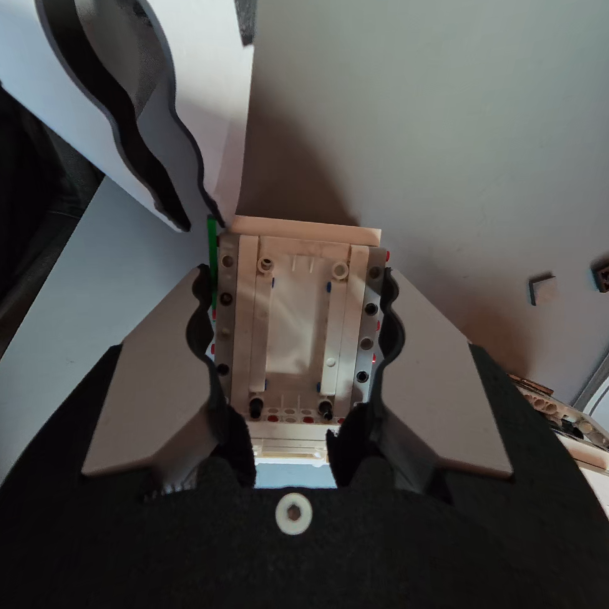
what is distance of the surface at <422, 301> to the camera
0.108 m
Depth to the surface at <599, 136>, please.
0.191 m
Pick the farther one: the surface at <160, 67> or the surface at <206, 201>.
the surface at <160, 67>
